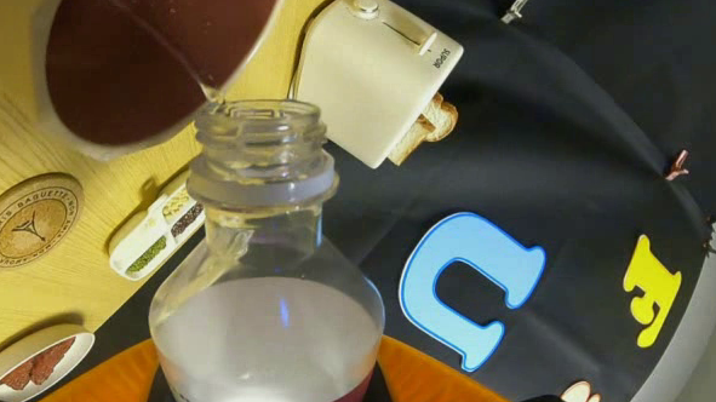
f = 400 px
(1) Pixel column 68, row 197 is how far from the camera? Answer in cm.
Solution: 21.6
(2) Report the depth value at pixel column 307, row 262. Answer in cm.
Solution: 9.5
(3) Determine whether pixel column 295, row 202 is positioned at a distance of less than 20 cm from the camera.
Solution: Yes.
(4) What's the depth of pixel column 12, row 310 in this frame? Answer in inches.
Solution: 8.5
